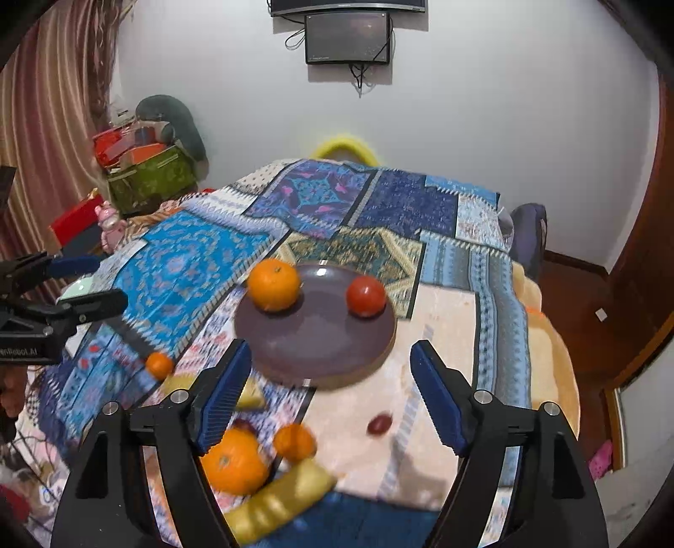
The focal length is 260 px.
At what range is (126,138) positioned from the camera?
1024 millimetres

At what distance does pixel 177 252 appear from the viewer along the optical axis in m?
0.387

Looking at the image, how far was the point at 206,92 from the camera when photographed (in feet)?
3.638

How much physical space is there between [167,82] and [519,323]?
200.4cm

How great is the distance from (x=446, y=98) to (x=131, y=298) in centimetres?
138.2

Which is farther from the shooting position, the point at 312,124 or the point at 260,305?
the point at 312,124

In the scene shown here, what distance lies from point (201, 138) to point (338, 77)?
92.1 centimetres

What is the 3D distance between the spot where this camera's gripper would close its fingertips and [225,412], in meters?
0.064

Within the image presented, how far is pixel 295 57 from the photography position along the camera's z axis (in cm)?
93.8

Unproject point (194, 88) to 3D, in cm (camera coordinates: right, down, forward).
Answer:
(-80.5, -114.0, 109.3)

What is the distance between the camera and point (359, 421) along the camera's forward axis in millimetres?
228

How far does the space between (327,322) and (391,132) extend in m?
1.166

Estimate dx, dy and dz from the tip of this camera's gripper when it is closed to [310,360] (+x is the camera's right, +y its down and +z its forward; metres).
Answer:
(-0.021, 0.051, 0.143)

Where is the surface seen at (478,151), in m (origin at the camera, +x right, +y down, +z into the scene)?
(0.759, -0.646, 1.051)

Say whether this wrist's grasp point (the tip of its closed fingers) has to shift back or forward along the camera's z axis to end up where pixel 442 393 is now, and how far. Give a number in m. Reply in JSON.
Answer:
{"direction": "back", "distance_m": 0.052}

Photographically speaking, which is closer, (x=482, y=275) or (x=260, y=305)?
(x=260, y=305)

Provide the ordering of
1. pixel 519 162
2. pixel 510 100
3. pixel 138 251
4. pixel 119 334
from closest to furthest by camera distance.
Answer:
pixel 119 334 → pixel 138 251 → pixel 510 100 → pixel 519 162

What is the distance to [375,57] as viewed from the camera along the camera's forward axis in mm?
822

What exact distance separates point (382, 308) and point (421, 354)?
0.690 ft

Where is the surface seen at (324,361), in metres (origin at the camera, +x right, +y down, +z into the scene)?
(-0.005, 0.089, 0.271)

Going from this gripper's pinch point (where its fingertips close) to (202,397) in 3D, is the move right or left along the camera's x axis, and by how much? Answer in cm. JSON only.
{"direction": "left", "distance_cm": 4.2}

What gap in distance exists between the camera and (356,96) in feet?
3.402

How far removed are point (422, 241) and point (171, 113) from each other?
1540 mm

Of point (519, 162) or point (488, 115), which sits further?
point (519, 162)

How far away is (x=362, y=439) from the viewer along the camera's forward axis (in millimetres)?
213

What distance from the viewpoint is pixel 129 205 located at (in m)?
1.204

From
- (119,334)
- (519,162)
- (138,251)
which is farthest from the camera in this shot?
(519,162)
